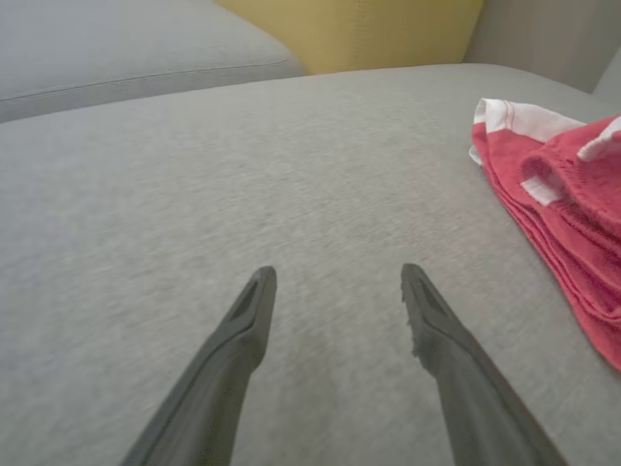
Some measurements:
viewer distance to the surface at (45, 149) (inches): 7.5
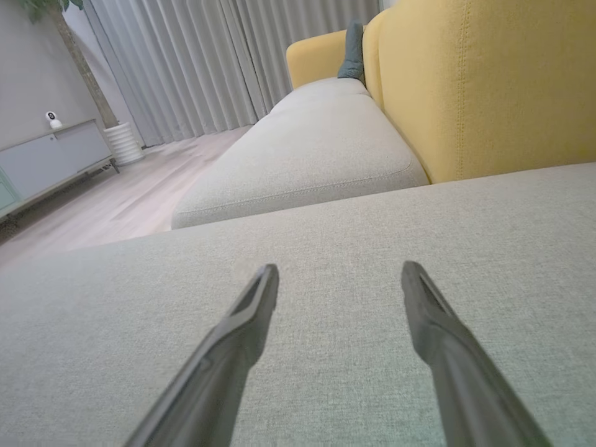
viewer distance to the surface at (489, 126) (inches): 17.9
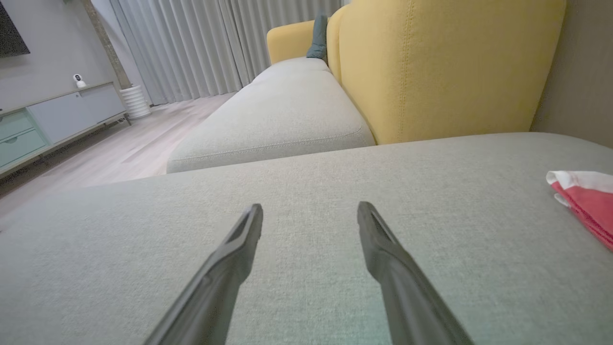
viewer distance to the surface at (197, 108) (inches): 113.7
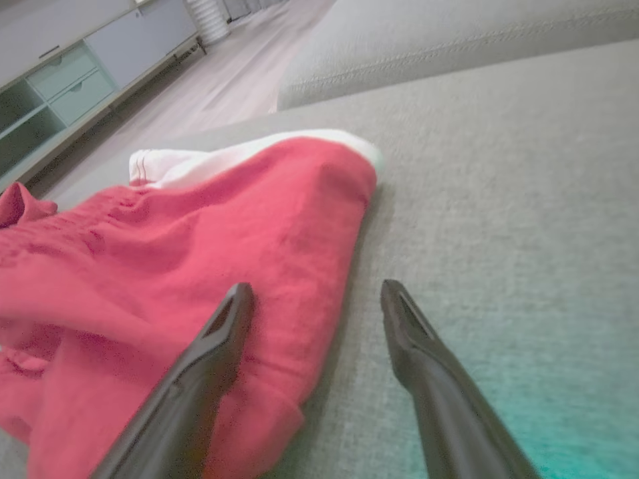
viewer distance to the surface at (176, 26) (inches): 100.1
